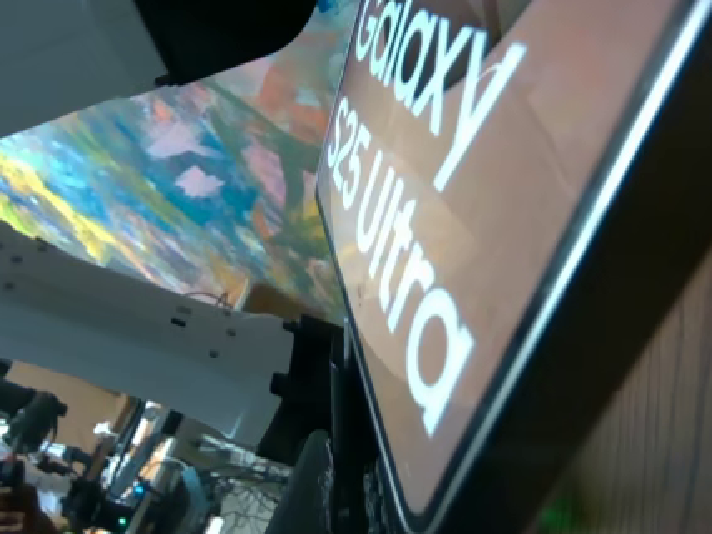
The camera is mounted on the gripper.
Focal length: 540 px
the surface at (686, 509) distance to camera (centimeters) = 25.5
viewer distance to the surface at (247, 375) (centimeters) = 29.3
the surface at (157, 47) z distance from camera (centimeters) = 18.3
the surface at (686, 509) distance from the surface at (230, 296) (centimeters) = 157.5
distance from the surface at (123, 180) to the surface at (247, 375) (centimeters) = 121.3
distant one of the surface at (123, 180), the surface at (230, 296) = surface at (230, 296)
